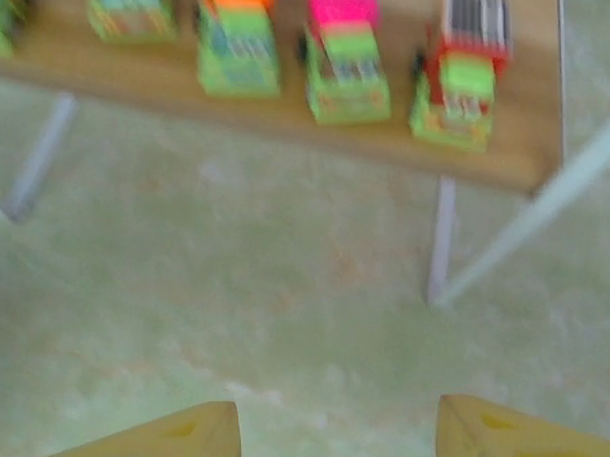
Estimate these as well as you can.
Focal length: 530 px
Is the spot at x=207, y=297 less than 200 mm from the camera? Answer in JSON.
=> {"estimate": false}
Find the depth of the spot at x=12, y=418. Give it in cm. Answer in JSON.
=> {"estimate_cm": 30.3}
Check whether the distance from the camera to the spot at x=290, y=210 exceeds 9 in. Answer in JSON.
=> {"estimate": true}
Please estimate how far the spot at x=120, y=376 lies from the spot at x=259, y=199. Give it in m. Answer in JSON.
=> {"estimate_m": 0.142}
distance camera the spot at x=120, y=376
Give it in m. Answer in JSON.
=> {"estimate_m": 0.317}
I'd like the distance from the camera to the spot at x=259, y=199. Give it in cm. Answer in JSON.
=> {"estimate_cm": 37.2}
